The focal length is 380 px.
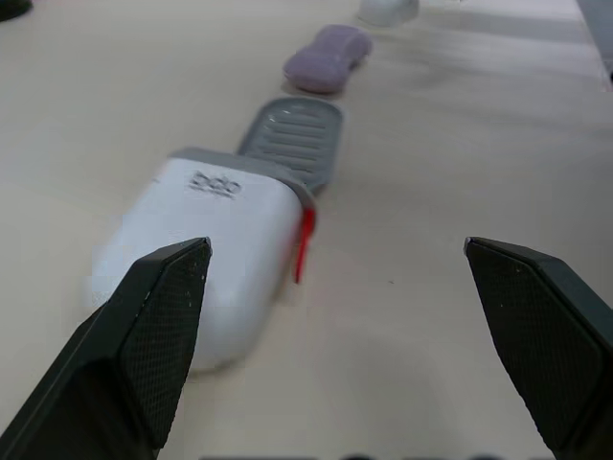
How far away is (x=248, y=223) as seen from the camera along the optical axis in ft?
0.46

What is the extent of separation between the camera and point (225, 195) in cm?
14.6

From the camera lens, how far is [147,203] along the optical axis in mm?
143

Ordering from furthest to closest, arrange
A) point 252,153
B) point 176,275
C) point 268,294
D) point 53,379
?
point 252,153, point 268,294, point 176,275, point 53,379

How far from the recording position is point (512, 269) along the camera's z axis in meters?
0.08

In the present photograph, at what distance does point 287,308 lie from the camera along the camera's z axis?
6.12 inches

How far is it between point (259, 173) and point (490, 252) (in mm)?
95

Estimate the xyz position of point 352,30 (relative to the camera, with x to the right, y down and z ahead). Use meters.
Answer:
(0.035, -0.151, 0.284)

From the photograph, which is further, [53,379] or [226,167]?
[226,167]

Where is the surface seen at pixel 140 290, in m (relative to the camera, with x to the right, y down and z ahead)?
(-0.030, 0.011, 0.068)

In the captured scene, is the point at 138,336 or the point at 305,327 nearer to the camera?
the point at 138,336

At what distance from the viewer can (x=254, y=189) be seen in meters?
0.15

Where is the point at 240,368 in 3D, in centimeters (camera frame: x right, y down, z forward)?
(-2.4, 5.0, 13.5)

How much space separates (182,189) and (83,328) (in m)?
0.09

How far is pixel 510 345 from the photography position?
3.22 inches

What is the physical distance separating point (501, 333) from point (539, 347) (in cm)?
1.4

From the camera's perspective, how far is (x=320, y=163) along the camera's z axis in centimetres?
21.2

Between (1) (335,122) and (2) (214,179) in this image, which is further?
(1) (335,122)

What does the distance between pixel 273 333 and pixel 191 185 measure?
0.219ft

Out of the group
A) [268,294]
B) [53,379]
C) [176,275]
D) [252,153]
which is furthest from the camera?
[252,153]

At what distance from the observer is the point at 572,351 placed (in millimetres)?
63

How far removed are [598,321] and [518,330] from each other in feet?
0.06

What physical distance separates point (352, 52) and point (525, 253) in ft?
0.78
